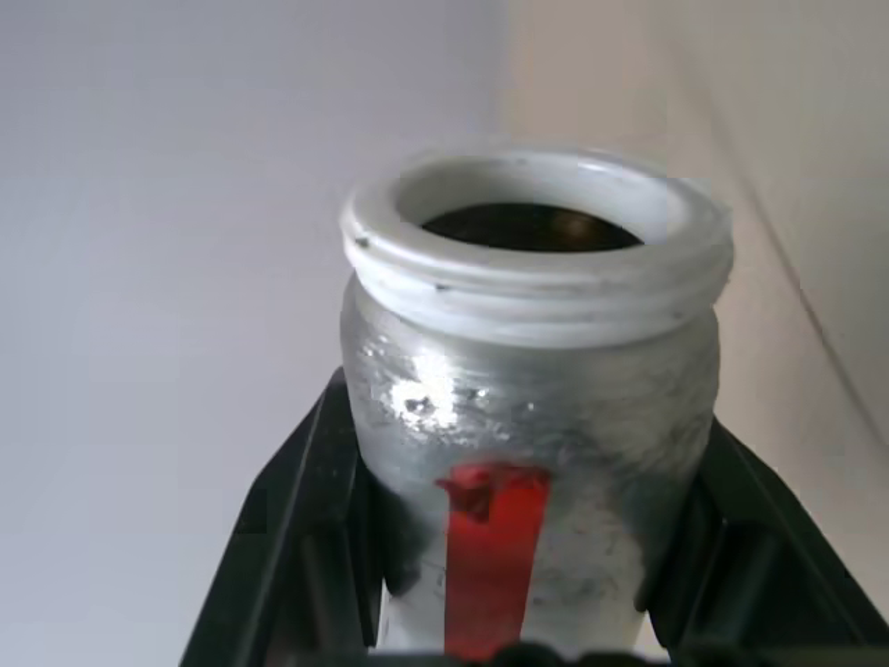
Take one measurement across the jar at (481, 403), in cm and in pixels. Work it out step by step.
Real size ≈ 4.0 cm
Endpoints: (352, 403), (713, 403)
Size in pixels = 713 - 352 = 361 px
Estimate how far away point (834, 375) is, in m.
0.190
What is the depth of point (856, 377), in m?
0.180
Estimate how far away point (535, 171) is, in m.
0.065
